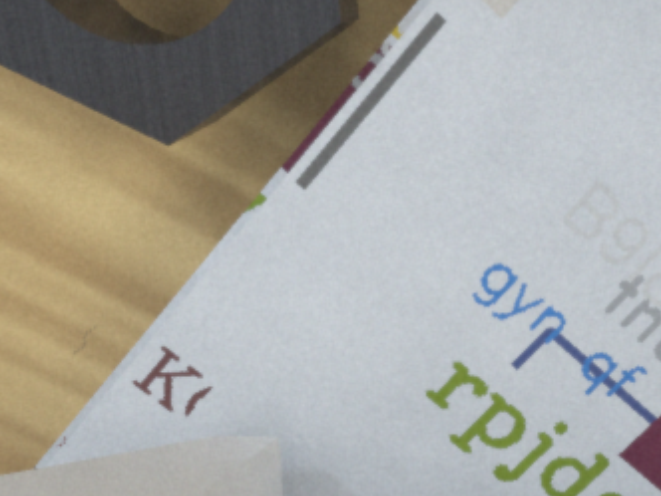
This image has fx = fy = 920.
please estimate depth for the surface at (x=532, y=88) 3.8 inches.
please estimate depth for the book at (x=616, y=359) 4.1 inches.
please estimate depth for the surface at (x=108, y=449) 4.5 inches.
please estimate depth for the surface at (x=259, y=158) 4.8 inches.
please estimate depth for the surface at (x=480, y=305) 4.1 inches.
please estimate depth for the surface at (x=538, y=425) 4.2 inches.
